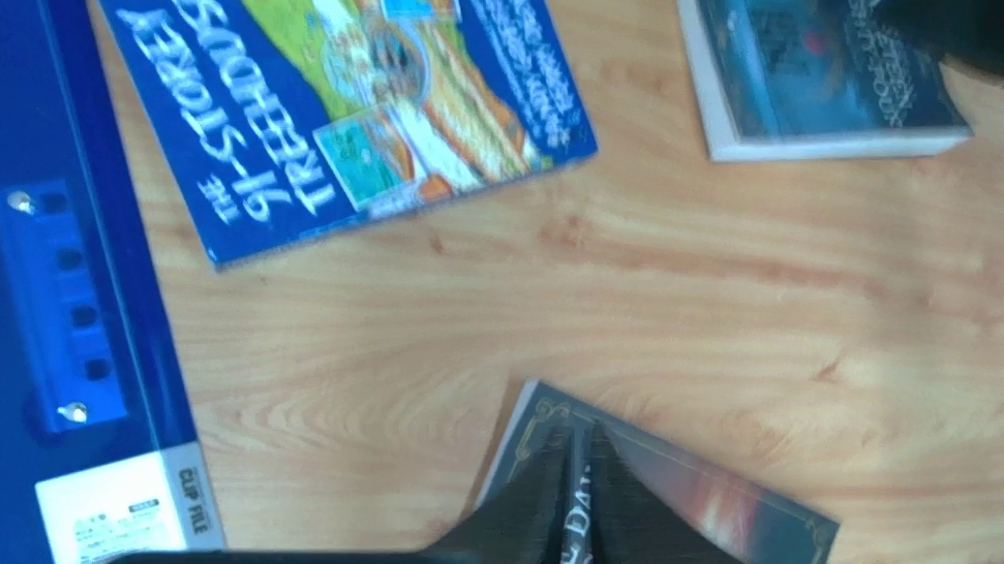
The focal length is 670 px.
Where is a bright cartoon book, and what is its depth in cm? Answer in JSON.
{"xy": [358, 91], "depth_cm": 31.0}
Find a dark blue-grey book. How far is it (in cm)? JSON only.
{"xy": [817, 89], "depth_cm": 42.9}
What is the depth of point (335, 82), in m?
0.305
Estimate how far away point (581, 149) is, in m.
0.355
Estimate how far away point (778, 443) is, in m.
0.415
